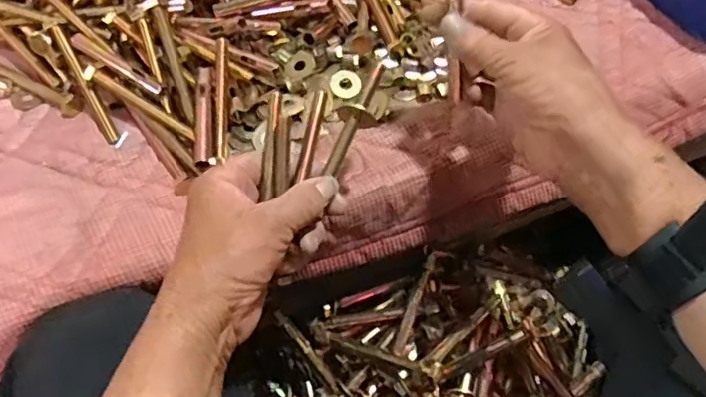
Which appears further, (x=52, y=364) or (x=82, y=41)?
(x=82, y=41)

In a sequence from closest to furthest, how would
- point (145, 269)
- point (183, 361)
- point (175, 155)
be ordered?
point (183, 361), point (145, 269), point (175, 155)

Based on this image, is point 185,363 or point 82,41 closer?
point 185,363

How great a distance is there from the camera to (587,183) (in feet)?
1.121

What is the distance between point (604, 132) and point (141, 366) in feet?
0.886

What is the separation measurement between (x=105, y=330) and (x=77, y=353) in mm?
20

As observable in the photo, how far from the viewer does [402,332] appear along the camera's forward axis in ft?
1.646

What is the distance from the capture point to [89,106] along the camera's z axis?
0.462 m

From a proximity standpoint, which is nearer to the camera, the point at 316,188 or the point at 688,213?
the point at 688,213

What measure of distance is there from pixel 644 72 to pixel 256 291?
0.372 m

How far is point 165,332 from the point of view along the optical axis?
30.3 cm

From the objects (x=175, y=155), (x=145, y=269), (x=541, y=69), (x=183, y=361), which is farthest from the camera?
(x=175, y=155)

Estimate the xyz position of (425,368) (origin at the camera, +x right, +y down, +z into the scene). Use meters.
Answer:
(0.056, 0.132, 0.468)

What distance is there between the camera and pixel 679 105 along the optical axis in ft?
1.635

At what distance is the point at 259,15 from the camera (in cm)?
50.0

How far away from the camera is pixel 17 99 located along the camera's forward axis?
483 mm

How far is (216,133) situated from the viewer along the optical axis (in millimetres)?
444

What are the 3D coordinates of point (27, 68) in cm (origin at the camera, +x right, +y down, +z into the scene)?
(-26.8, -10.7, 49.6)

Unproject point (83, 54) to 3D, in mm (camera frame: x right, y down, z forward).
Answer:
(-204, -109, 457)

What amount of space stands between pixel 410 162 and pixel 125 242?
206 millimetres

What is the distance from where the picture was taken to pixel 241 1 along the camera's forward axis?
49.9 cm

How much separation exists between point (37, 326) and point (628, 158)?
1.163ft

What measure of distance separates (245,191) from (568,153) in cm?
18.9
